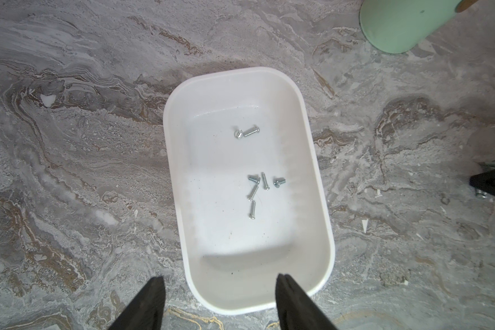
How far are the pincers' tips from the tiny silvery-grey metal screw at (278, 181)?

The tiny silvery-grey metal screw at (278, 181) is 191 millimetres away.

What forward advance puts the fingertips level with the pale green cup at (398, 23)?

253 millimetres in the pointing direction.

how far sideways is the pale green cup at (398, 23) from the tool tip

For the pale green cup at (398, 23): 240 millimetres right.

How much do I need to move up or down, in my own frame, to center the gripper on the pale green cup at (398, 23)?

142 millimetres up in the tool frame.

